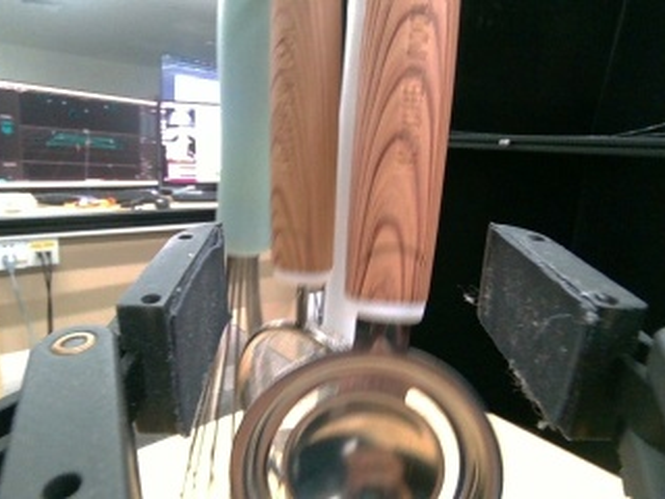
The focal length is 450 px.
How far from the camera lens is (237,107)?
147 mm

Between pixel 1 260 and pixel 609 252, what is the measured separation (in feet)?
5.252

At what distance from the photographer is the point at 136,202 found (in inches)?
64.10

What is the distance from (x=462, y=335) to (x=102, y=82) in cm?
438.8

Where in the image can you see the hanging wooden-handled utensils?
(358, 156)

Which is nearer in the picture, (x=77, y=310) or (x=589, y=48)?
(x=589, y=48)

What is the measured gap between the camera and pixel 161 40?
447.7cm

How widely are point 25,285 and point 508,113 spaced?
1447 millimetres

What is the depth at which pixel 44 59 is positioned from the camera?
398.6 cm

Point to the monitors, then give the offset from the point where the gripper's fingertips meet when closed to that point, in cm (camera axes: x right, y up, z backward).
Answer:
(88, 129), offset (-90.7, 44.4, -150.4)

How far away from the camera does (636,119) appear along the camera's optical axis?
1023mm

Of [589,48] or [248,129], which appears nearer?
[248,129]

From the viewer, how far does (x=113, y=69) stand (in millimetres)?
4309

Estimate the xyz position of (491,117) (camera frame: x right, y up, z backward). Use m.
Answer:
(0.433, 0.361, -1.252)

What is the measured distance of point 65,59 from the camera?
4.074m

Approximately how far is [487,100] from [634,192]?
1.426 ft

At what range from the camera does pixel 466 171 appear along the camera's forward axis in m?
1.317

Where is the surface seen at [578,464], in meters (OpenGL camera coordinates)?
(0.279, -0.245, -0.524)

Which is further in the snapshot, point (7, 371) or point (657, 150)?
point (7, 371)
